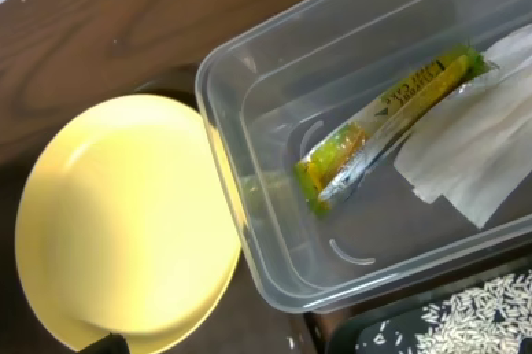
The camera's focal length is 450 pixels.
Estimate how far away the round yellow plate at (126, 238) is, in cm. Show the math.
Real span ~ 18.3 cm
Edge pixels: (85, 113), (157, 351)
Apparent span = sqrt((157 - 85)**2 + (351 - 113)**2) = 249 px
Distance = focal length * real span / apparent span = 450 * 18.3 / 249 = 33.1 cm
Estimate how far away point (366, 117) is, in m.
0.274
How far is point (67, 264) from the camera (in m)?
0.335
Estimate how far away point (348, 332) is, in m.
0.275
